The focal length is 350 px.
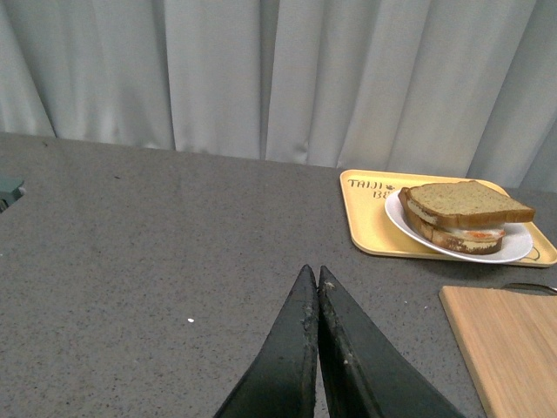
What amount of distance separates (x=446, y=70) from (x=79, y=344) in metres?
0.640

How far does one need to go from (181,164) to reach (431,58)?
474 millimetres

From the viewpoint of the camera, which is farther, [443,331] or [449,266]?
[449,266]

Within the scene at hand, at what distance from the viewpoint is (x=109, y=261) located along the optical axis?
1.462 feet

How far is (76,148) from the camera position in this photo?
696mm

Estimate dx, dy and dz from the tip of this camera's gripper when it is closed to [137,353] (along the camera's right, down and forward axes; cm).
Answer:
(-15.0, 11.7, 24.2)

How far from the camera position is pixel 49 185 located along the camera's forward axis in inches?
22.93

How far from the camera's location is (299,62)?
1.896ft

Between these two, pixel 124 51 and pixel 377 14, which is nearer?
pixel 377 14

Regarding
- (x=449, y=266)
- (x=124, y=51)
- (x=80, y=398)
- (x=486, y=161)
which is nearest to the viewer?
(x=80, y=398)

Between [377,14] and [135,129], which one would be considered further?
[135,129]

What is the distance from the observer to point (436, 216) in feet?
1.482

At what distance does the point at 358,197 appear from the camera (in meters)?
0.609

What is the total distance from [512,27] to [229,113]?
47.3 cm

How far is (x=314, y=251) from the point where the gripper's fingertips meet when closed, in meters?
0.393

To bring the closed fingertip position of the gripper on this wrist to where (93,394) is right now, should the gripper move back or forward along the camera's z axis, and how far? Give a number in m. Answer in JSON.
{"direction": "forward", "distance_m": 0.208}

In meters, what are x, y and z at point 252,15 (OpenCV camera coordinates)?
(-0.040, -0.316, 0.548)

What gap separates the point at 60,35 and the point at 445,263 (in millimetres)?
736

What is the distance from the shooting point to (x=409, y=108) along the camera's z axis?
23.95 inches

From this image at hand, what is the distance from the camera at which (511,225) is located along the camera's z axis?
51.2 centimetres

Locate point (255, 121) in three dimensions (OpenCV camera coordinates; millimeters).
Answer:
(-43, -176, 658)

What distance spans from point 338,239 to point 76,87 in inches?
22.40

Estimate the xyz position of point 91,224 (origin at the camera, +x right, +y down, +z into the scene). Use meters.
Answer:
(-0.273, 0.015, 0.506)

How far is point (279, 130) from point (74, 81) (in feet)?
1.309

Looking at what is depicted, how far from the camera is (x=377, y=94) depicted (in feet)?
1.921

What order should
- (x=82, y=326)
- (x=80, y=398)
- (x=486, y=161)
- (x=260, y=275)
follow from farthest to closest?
(x=486, y=161), (x=260, y=275), (x=82, y=326), (x=80, y=398)

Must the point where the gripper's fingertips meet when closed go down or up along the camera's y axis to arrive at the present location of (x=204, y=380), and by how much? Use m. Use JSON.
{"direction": "down", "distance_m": 0.136}
